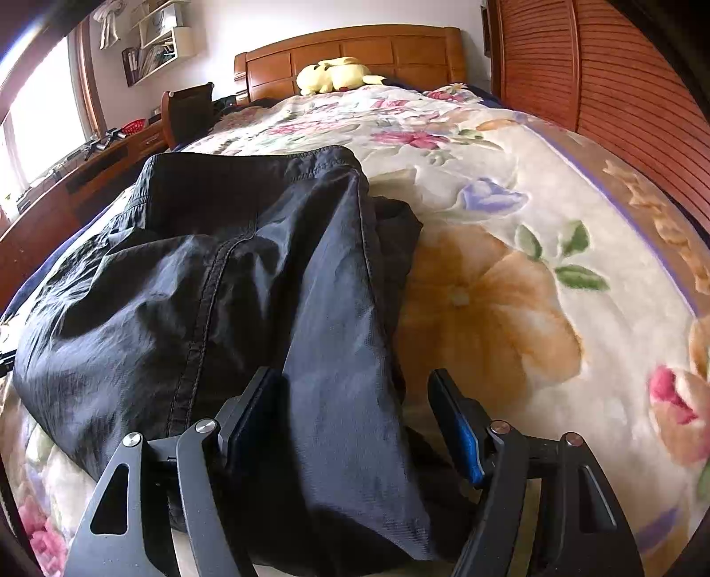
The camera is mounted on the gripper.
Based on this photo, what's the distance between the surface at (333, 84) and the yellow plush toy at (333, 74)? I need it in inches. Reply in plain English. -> The distance of the surface at (333, 84) from the yellow plush toy at (333, 74) is about 3.5 inches.
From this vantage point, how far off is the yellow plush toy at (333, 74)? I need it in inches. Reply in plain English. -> From where the picture was taken, the yellow plush toy at (333, 74) is about 43.0 inches away.
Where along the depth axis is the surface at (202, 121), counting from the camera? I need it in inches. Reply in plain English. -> From the viewpoint of this photo, the surface at (202, 121) is 43.9 inches away.
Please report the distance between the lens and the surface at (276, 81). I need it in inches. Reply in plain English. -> The estimated depth of the surface at (276, 81) from the camera is 48.6 inches.
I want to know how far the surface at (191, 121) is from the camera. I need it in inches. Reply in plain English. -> The surface at (191, 121) appears at a camera distance of 40.1 inches.
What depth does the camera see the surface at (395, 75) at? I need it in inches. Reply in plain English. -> The distance between the lens and the surface at (395, 75) is 45.8 inches.
